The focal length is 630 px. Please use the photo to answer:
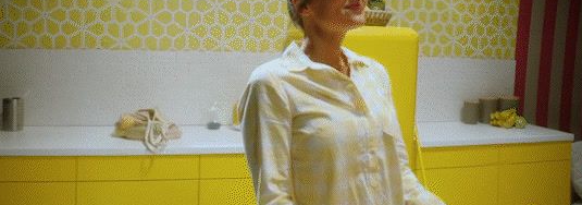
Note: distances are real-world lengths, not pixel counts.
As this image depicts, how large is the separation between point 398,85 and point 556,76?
6.35 ft

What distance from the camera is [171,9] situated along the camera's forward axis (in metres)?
3.55

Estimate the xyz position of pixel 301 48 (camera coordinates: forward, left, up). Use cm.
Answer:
(137, -2, 12)

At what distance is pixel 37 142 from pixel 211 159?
0.83 meters

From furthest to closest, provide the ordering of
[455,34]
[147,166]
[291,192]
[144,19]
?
[455,34] → [144,19] → [147,166] → [291,192]

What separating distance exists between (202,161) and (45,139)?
0.80m

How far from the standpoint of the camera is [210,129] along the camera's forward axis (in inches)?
137

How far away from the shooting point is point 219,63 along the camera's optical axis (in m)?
3.65

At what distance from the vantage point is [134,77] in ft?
11.6

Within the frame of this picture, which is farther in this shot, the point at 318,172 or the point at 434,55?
the point at 434,55

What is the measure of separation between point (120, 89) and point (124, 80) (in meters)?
0.06

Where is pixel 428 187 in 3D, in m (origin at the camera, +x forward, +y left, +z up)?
(3.33, -0.71, -0.44)

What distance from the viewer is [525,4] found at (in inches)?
168

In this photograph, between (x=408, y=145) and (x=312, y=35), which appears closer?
(x=312, y=35)

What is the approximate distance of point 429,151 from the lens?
10.9 ft

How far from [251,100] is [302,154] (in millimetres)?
149

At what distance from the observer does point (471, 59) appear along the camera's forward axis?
4185 mm

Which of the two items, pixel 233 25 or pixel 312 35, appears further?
pixel 233 25

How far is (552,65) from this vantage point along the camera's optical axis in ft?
14.3

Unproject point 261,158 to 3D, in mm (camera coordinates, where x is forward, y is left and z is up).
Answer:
(1180, 55, -105)

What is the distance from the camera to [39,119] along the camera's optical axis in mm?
3440

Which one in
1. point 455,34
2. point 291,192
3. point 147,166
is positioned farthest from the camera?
point 455,34

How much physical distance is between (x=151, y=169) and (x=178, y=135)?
0.94 ft
